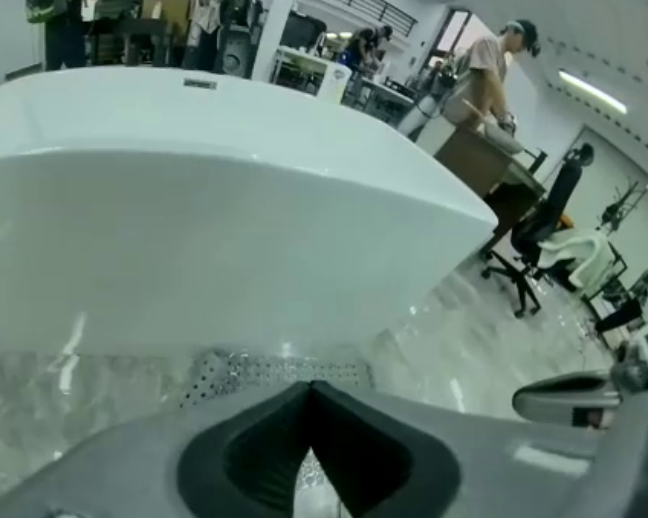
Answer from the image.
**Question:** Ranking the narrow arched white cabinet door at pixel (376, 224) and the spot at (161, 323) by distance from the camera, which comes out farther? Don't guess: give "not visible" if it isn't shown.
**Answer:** not visible

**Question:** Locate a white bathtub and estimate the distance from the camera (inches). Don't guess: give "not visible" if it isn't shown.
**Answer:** (176, 222), 9.7 inches

